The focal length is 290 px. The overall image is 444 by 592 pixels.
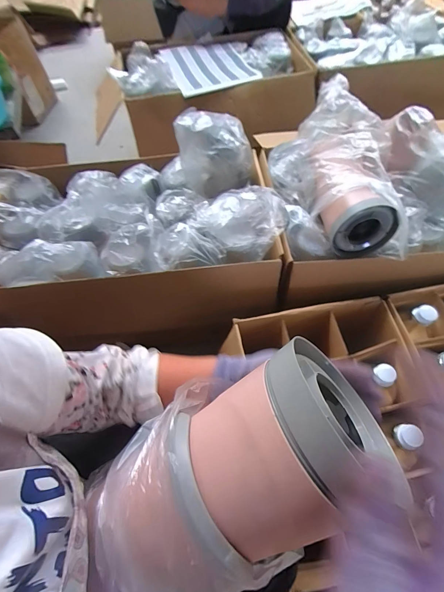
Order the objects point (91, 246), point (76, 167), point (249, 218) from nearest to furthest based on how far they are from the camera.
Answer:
point (249, 218), point (91, 246), point (76, 167)

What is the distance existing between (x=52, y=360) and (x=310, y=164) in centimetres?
71.2

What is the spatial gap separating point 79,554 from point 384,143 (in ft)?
2.859

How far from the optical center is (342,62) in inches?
49.75

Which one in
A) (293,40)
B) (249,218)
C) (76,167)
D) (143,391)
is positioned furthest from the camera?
(293,40)

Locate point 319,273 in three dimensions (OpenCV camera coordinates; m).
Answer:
(0.232, -0.050, 0.697)

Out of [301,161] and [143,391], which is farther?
[301,161]

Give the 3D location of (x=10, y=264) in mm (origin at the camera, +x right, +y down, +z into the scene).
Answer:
(-451, -63, 635)

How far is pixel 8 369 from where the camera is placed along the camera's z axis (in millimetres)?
240

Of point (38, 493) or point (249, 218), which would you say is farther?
point (249, 218)

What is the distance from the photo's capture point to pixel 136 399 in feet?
1.130

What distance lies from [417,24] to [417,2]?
152 mm

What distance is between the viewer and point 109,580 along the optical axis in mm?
236

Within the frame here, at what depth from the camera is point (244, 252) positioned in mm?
710

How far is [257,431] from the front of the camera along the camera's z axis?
21.2cm

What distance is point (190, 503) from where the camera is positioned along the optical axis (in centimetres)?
19.8

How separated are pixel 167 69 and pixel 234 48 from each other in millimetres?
439

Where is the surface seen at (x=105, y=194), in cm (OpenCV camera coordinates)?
(-29.3, -24.8, 75.9)

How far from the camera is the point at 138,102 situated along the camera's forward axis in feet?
3.810

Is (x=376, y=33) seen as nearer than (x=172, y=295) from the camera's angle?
No

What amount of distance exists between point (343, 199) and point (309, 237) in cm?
10.3

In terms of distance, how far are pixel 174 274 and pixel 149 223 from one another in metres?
0.125

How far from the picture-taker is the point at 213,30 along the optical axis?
1414mm
